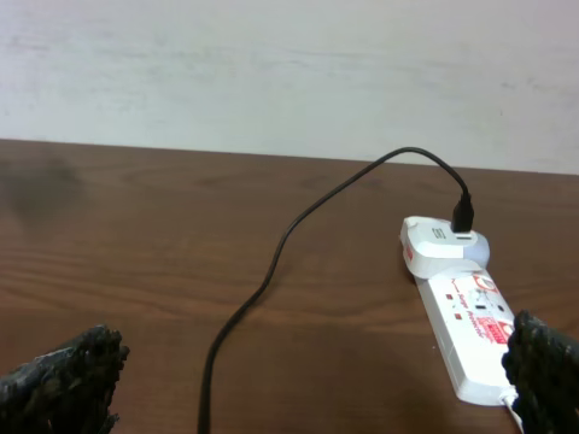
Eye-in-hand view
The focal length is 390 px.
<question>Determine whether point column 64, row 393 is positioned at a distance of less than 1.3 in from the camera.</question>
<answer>No</answer>
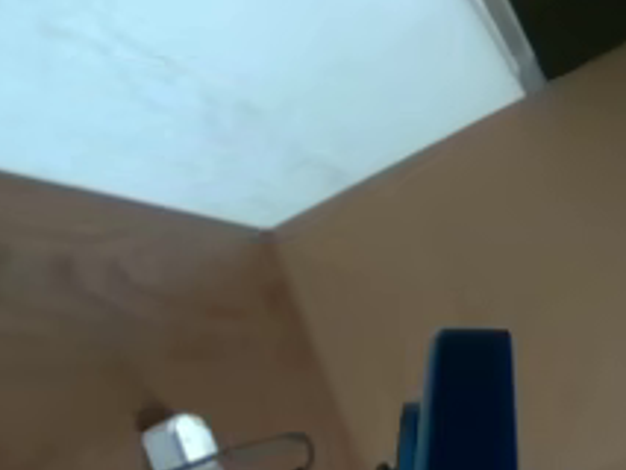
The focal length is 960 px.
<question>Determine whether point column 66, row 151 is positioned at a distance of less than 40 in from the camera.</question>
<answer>Yes</answer>
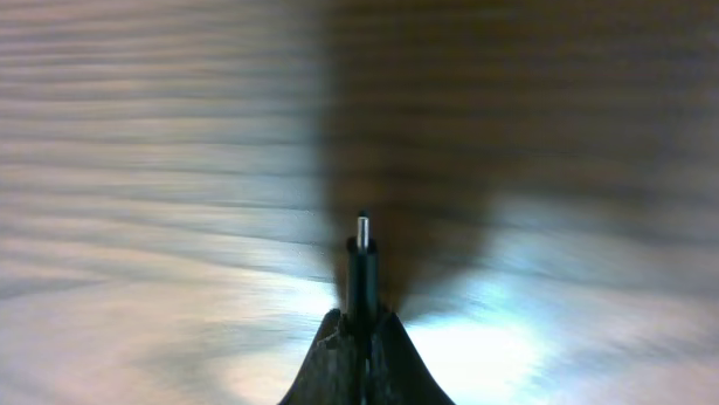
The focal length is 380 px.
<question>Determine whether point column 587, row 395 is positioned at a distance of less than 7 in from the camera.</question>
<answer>Yes</answer>
